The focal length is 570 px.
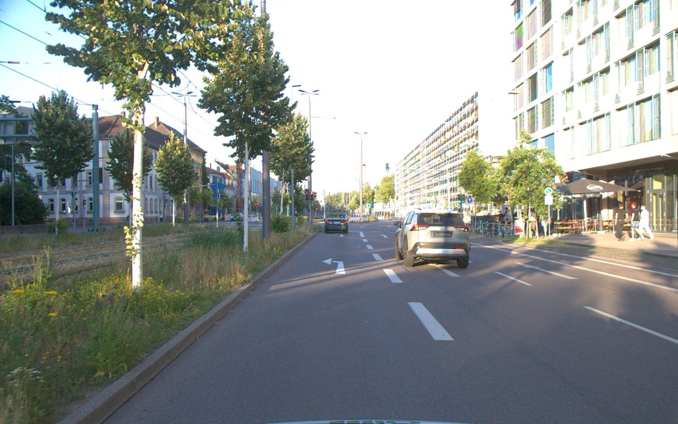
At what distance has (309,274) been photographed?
14.3 metres

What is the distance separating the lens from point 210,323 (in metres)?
7.42

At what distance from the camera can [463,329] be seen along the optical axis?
7.78m

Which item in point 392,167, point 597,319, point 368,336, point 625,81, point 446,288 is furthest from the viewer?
point 392,167

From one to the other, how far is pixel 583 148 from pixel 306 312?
3844 centimetres

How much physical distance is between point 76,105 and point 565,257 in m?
24.1

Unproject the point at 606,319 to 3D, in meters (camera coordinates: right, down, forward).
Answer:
(3.99, 1.61, 8.68)

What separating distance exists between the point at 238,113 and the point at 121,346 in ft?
44.4

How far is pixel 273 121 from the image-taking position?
19.2m

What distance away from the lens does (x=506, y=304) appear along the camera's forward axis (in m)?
9.96

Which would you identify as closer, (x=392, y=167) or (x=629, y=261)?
(x=629, y=261)

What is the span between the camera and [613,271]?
54.3 ft

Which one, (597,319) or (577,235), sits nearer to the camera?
(597,319)

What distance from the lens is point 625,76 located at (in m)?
35.5

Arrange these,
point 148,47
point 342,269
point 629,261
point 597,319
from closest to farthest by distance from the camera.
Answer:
point 148,47 → point 597,319 → point 342,269 → point 629,261

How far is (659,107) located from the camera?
3167cm

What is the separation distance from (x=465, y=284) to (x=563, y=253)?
496 inches

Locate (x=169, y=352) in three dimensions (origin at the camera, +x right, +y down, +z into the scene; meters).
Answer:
(-1.78, 1.39, 5.81)

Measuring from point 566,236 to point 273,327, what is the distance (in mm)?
30492

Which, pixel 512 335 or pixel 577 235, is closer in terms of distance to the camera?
pixel 512 335

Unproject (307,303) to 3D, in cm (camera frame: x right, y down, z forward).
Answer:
(-63, 153, 967)

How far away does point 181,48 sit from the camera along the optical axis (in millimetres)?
8282

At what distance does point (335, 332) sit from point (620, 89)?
34.2 meters
